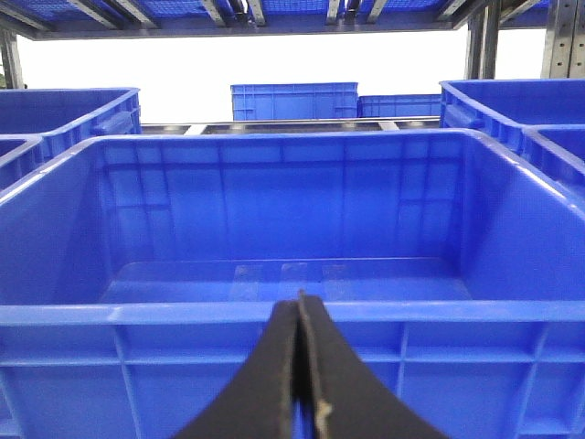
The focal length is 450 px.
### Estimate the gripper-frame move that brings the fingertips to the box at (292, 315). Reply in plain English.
Shift 0.2 centimeters left, 1.3 centimeters up and 1.2 centimeters back.

